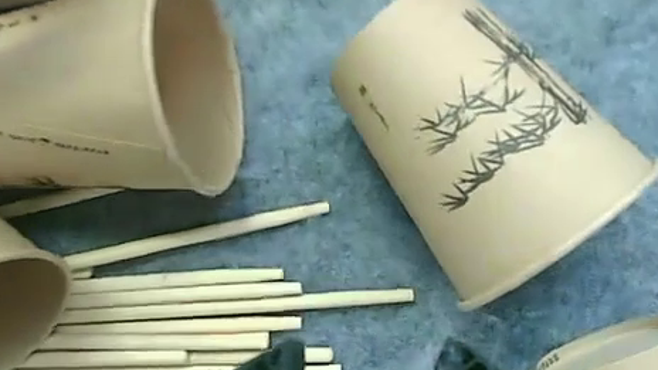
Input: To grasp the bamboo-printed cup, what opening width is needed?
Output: The bamboo-printed cup has a width of 59 millimetres.
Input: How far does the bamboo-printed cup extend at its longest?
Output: The maximum extent of the bamboo-printed cup is roughly 87 millimetres.
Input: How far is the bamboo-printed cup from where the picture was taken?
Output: Measured from the camera, the bamboo-printed cup is 176 millimetres away.
